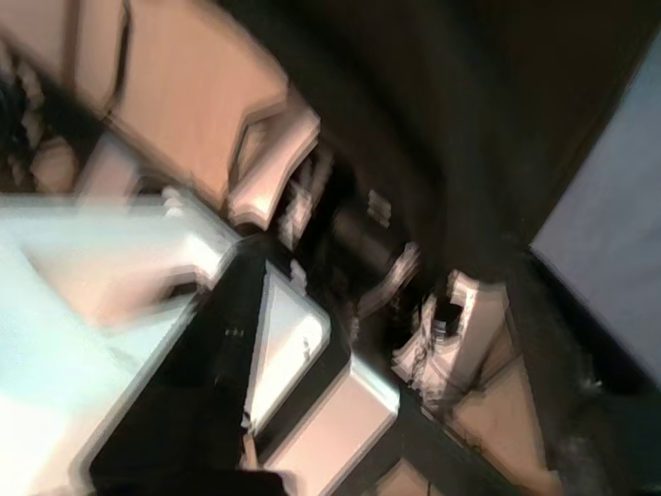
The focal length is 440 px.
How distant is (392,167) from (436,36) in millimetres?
84

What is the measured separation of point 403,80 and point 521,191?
8.6cm

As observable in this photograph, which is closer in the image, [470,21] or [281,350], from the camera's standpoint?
[470,21]

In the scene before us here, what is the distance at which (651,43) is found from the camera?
0.164 m

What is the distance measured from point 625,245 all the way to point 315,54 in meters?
0.202

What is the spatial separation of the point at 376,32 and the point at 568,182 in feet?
0.414

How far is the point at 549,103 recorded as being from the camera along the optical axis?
19.5 centimetres

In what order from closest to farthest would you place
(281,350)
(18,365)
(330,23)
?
(18,365) < (330,23) < (281,350)

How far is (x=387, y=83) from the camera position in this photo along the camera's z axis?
0.249 m

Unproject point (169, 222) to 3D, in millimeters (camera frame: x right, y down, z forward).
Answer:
(-137, -22, 384)

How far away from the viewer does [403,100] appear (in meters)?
0.246

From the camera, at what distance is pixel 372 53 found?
246 mm

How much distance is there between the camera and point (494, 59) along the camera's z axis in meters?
0.201

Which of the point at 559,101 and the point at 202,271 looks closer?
the point at 559,101

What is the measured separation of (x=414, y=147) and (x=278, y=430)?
10.25 inches

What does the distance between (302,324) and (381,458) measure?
121 mm

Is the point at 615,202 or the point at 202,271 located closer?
the point at 615,202

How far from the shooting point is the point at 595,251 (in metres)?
0.208

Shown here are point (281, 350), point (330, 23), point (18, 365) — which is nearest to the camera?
point (18, 365)

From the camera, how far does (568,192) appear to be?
0.207 meters

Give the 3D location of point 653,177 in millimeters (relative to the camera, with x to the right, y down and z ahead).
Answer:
(138, -30, 183)

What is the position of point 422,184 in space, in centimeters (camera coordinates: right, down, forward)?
(5.5, -3.8, 26.7)

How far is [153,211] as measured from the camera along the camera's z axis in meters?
0.390
